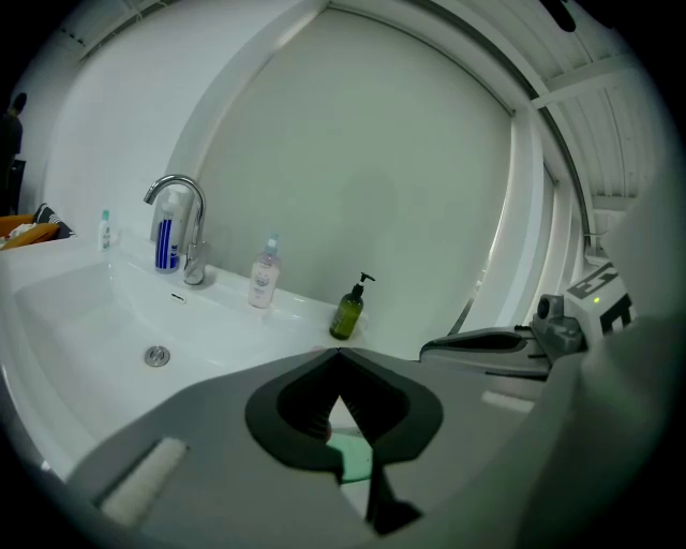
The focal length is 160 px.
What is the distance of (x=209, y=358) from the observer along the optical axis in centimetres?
30.7

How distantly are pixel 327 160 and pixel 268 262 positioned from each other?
45.7 cm

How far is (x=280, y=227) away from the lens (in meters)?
0.578

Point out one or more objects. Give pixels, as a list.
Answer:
- soap (351,458)

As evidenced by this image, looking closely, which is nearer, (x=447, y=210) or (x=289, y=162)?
(x=289, y=162)

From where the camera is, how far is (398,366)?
7.1 cm

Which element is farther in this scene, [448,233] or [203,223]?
[448,233]

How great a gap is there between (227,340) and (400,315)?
2.469 ft

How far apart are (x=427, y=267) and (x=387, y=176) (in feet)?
1.527

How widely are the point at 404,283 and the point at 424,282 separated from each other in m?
0.125

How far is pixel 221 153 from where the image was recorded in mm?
465

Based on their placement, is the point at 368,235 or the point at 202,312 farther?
the point at 368,235

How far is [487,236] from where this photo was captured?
2.541 ft

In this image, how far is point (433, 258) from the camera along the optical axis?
0.737 metres

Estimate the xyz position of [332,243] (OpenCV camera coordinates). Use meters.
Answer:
(-0.021, -0.109, 0.630)

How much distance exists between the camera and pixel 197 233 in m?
0.316

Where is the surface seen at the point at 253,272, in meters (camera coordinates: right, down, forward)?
(-0.200, 0.003, 0.358)

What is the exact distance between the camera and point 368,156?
22.04 inches
